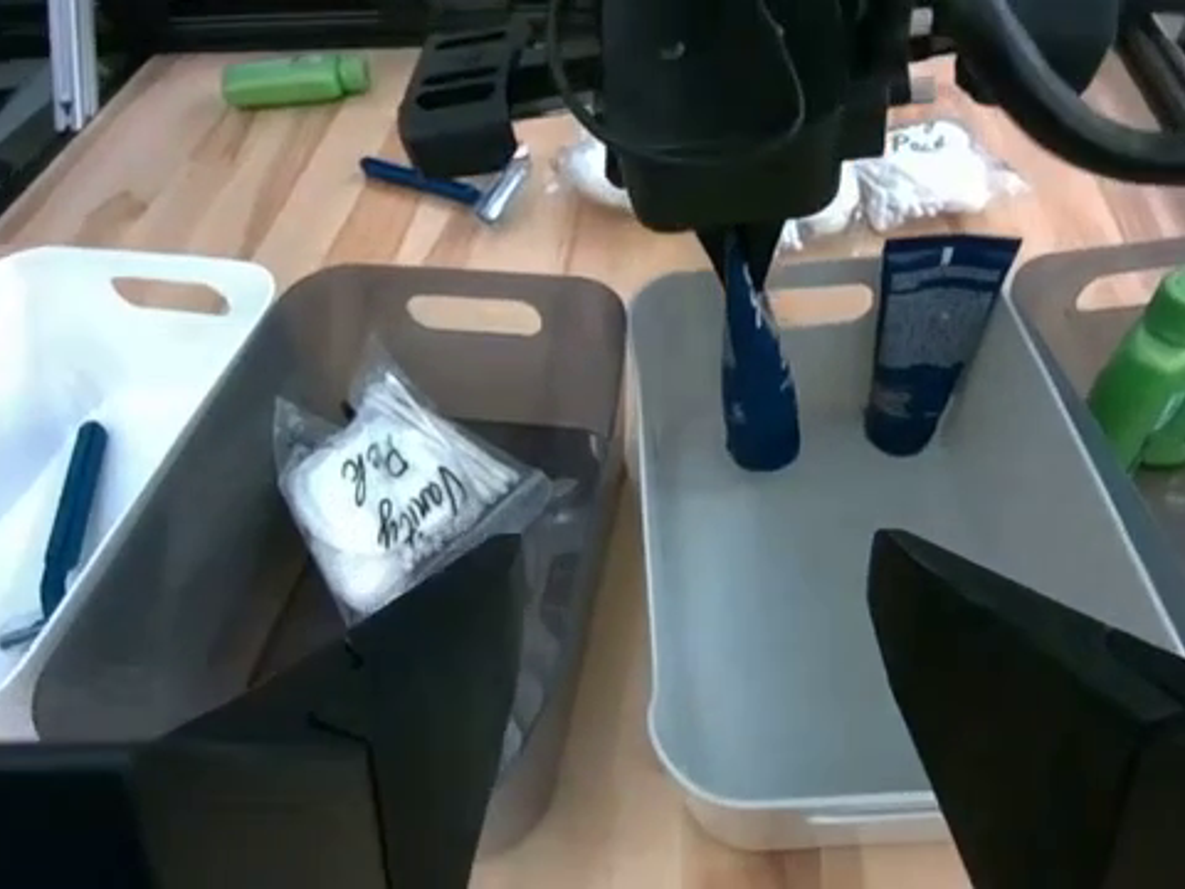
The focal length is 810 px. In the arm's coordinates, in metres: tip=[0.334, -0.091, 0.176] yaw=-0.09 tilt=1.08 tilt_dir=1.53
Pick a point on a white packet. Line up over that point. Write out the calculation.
White packet: pixel (383, 505)
Spot straight below the gripper: (720, 812)
Offset right in the picture ≈ -0.117 m
Offset up in the picture ≈ 0.121 m
Picture right, in the arm's axes = (cos(yaw), sin(yaw)) = (cos(-0.09), sin(-0.09)) = (0.996, -0.090)
Picture up, in the arm's axes = (-sin(yaw), cos(yaw)) = (0.090, 0.996)
Move = offset right × picture right + offset up × picture up = -0.117 × (0.996, -0.090) + 0.121 × (0.090, 0.996) = (-0.106, 0.131) m
New position = tip + move = (0.334, -0.091) + (-0.106, 0.131) = (0.228, 0.040) m
Length of the move = √((-0.106)² + 0.131²) = 0.169 m
Lined up before the move (within 0.02 m)? 0.169 ≥ 0.02, so no
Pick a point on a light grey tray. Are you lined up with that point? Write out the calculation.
Light grey tray: pixel (764, 643)
Spot straight below the gripper: (720, 812)
Offset right in the picture ≈ 0.021 m
Offset up in the picture ≈ 0.081 m
Picture right, in the arm's axes = (cos(yaw), sin(yaw)) = (cos(-0.09), sin(-0.09)) = (0.996, -0.090)
Picture up, in the arm's axes = (-sin(yaw), cos(yaw)) = (0.090, 0.996)
Move = offset right × picture right + offset up × picture up = 0.021 × (0.996, -0.090) + 0.081 × (0.090, 0.996) = (0.028, 0.079) m
New position = tip + move = (0.334, -0.091) + (0.028, 0.079) = (0.362, -0.012) m
Length of the move = √(0.028² + 0.079²) = 0.084 m
Lined up (within 0.02 m)? 0.084 ≥ 0.02, so no
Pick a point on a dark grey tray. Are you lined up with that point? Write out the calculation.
Dark grey tray: pixel (470, 334)
Spot straight below the gripper: (720, 812)
Offset right in the picture ≈ -0.092 m
Offset up in the picture ≈ 0.198 m
Picture right, in the arm's axes = (cos(yaw), sin(yaw)) = (cos(-0.09), sin(-0.09)) = (0.996, -0.090)
Picture up, in the arm's axes = (-sin(yaw), cos(yaw)) = (0.090, 0.996)
Move = offset right × picture right + offset up × picture up = -0.092 × (0.996, -0.090) + 0.198 × (0.090, 0.996) = (-0.074, 0.205) m
New position = tip + move = (0.334, -0.091) + (-0.074, 0.205) = (0.260, 0.114) m
Length of the move = √((-0.074)² + 0.205²) = 0.218 m
Lined up (within 0.02 m)? 0.218 ≥ 0.02, so no
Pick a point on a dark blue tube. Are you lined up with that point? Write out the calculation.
Dark blue tube: pixel (756, 381)
Spot straight below the gripper: (720, 812)
Offset right in the picture ≈ 0.023 m
Offset up in the picture ≈ 0.150 m
Picture right, in the arm's axes = (cos(yaw), sin(yaw)) = (cos(-0.09), sin(-0.09)) = (0.996, -0.090)
Picture up, in the arm's axes = (-sin(yaw), cos(yaw)) = (0.090, 0.996)
Move = offset right × picture right + offset up × picture up = 0.023 × (0.996, -0.090) + 0.150 × (0.090, 0.996) = (0.036, 0.147) m
New position = tip + move = (0.334, -0.091) + (0.036, 0.147) = (0.370, 0.056) m
Length of the move = √(0.036² + 0.147²) = 0.151 m
Lined up (within 0.02 m)? 0.151 ≥ 0.02, so no
